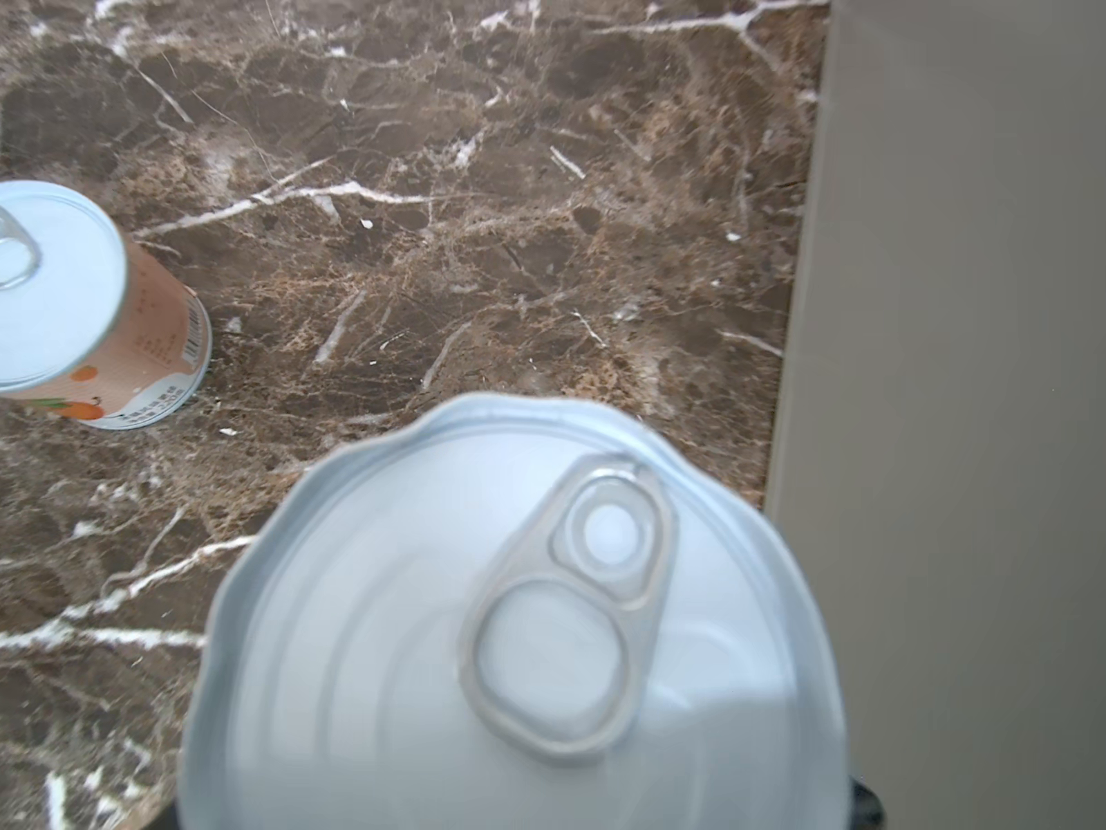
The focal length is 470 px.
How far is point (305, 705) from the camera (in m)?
0.077
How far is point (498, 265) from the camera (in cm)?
25.0
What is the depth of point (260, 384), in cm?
22.5
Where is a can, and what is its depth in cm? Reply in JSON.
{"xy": [31, 306], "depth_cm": 16.3}
